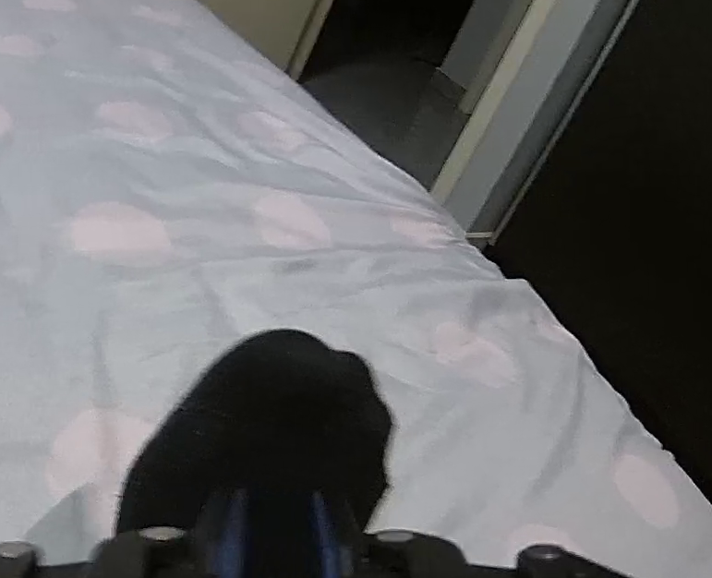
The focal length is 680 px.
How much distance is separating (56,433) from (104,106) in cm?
36.8

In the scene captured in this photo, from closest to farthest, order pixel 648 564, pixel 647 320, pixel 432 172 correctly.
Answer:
pixel 648 564
pixel 647 320
pixel 432 172

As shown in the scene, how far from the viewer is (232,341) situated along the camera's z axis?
1.349 ft

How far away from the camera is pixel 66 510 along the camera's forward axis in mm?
275

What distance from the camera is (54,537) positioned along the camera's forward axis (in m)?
0.262

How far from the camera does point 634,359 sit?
1458 mm

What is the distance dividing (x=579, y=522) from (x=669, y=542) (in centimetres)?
9.8

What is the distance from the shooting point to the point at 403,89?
9.289ft

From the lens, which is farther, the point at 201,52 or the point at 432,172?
the point at 432,172

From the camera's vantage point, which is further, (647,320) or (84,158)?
(647,320)

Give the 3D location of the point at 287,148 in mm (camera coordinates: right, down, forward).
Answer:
(-64, -136, 658)

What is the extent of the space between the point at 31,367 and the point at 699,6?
1450 mm

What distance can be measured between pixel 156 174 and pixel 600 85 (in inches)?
48.43

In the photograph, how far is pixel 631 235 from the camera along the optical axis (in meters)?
1.442

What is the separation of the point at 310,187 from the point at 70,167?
0.704 ft

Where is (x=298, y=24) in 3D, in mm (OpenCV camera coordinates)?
(-159, -812, 2021)

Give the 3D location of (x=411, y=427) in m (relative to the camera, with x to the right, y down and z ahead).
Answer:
(0.035, 0.085, 0.425)

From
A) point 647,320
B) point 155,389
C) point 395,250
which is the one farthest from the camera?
point 647,320

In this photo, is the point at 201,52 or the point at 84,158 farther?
the point at 201,52

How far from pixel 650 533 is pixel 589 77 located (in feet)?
4.105

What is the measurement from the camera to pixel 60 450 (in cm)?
29.7

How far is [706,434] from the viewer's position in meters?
1.327

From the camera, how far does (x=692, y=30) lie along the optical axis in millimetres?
1280
